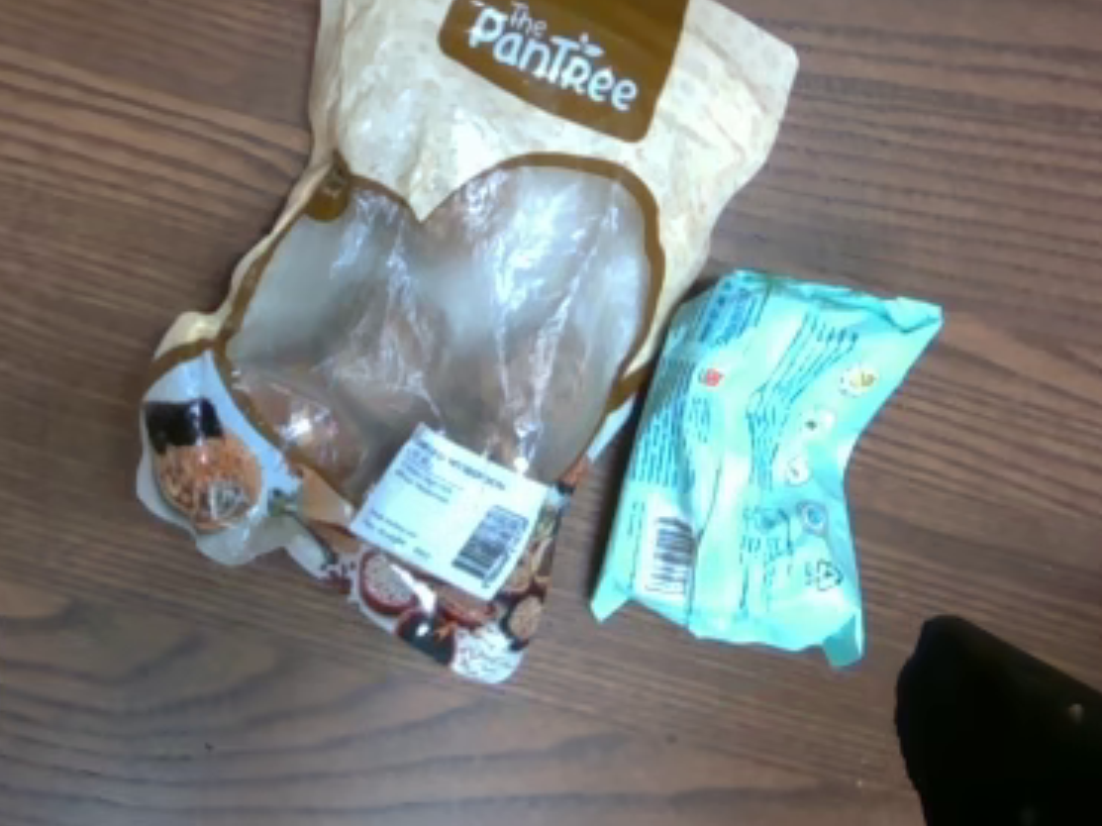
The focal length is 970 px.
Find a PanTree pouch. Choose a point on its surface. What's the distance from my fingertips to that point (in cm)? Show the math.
Where the fingertips would meet: pixel (426, 659), depth: about 9.5 cm
PanTree pouch: pixel (384, 405), depth: about 27.8 cm
Forward = object depth - fingertip depth = 27.8 - 9.5 = 18.3 cm
Right of the fingertips: about -1.4 cm
Down from the fingertips: about -0.8 cm
Distance = sqrt(forward^2 + right^2 + down^2) = sqrt(18.3^2 + (-1.4)^2 + (-0.8)^2) = 18.4 cm
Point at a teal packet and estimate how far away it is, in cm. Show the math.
Pixel: (794, 355)
Edge pixels: (724, 639), (809, 284)
Size in pixels = sqrt((809 - 724)^2 + (639 - 284)^2) = 365 px
Physical size: about 11.2 cm
Depth = focal length * physical size / size in pixels = 970 * 11.2 / 365 = 29.8 cm
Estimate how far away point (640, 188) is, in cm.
29.2
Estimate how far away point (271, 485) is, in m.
0.279
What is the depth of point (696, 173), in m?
0.300
